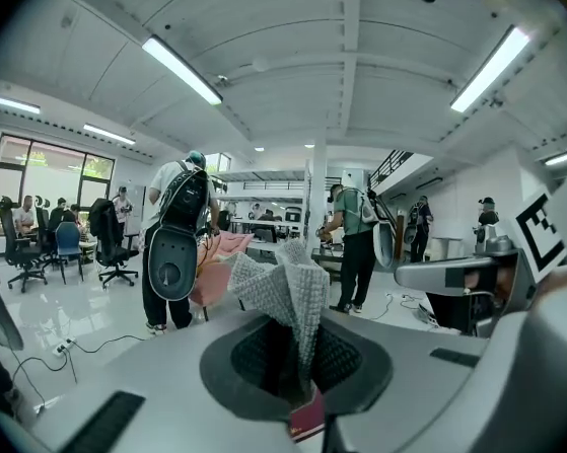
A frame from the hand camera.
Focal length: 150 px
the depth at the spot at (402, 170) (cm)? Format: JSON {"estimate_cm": 365.2}
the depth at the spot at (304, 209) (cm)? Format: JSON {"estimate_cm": 215.9}
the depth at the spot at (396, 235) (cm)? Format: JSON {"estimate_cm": 388.9}
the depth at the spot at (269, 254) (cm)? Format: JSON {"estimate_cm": 305.0}
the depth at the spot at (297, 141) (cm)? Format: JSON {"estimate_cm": 280.7}
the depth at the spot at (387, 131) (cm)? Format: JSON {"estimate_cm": 220.9}
